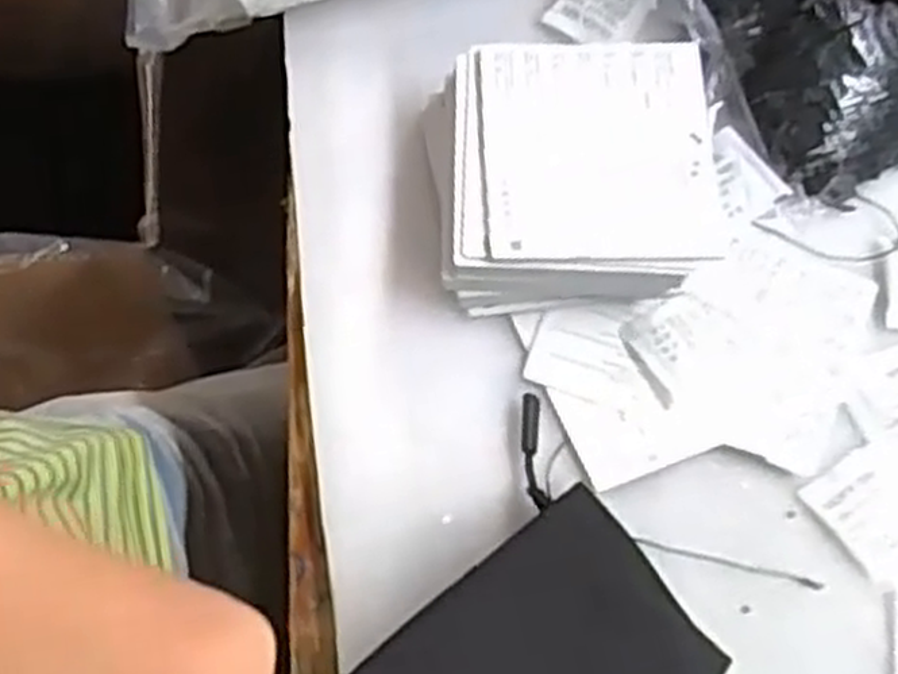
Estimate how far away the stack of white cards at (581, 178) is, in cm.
43.7
